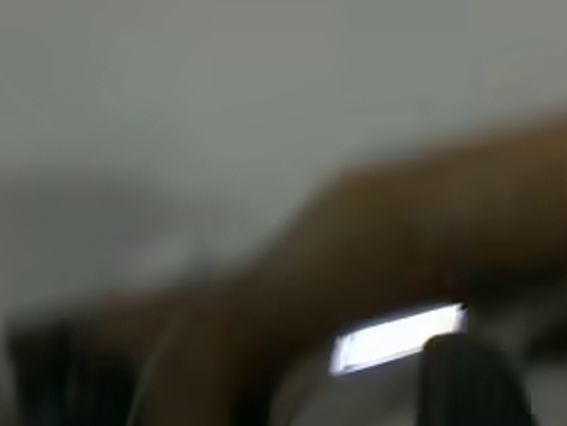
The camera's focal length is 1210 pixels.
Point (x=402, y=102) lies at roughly 50.9 cm from the camera.
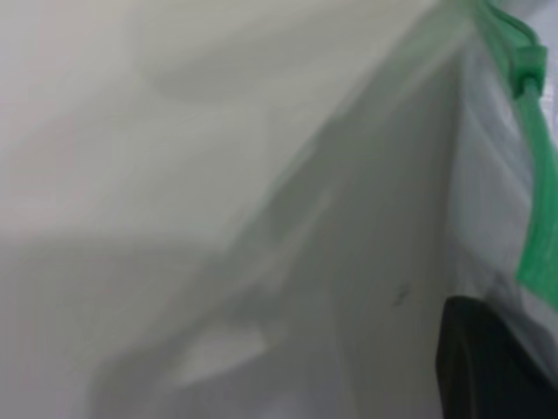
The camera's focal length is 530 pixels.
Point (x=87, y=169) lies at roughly 14.1 cm from the camera.
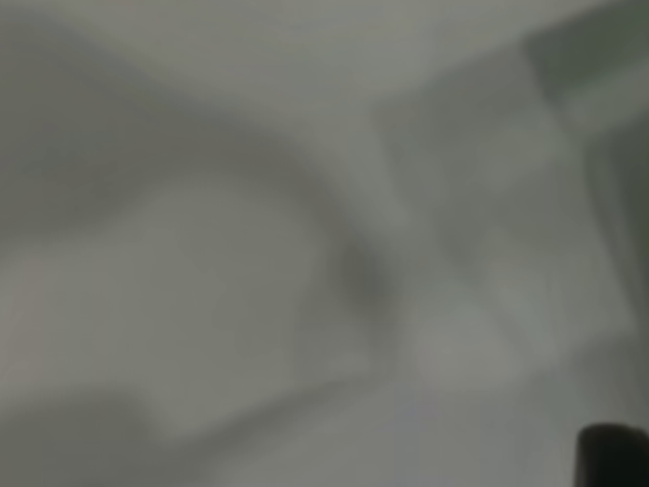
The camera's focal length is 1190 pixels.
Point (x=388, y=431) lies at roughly 17.5 cm from the camera.
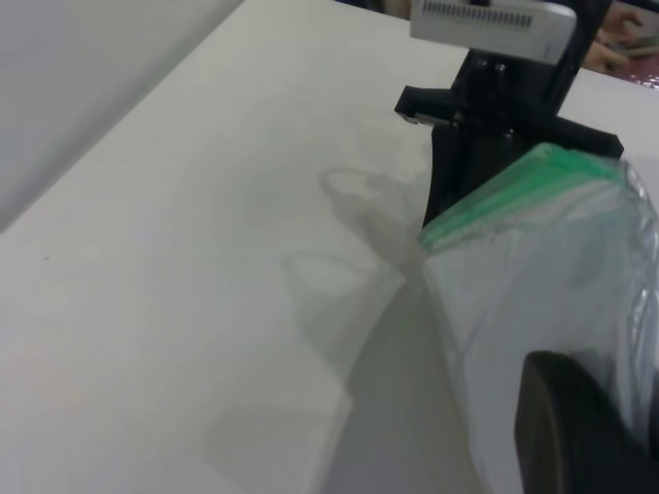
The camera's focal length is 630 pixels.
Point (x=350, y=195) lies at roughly 45.9 cm from the camera.
